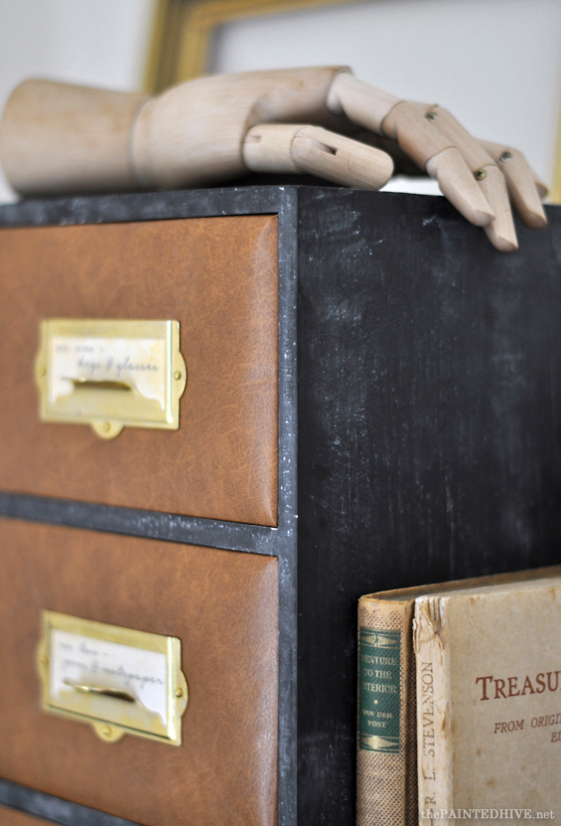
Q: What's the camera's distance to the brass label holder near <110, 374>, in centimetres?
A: 65.4 cm
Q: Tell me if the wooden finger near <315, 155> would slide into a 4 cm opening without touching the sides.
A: yes
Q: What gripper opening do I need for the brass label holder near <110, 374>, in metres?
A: 0.074 m
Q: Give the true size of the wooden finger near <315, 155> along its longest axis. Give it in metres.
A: 0.070 m
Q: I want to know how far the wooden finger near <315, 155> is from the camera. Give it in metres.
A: 0.619 m
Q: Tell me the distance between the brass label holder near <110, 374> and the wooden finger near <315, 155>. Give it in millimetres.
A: 145 mm
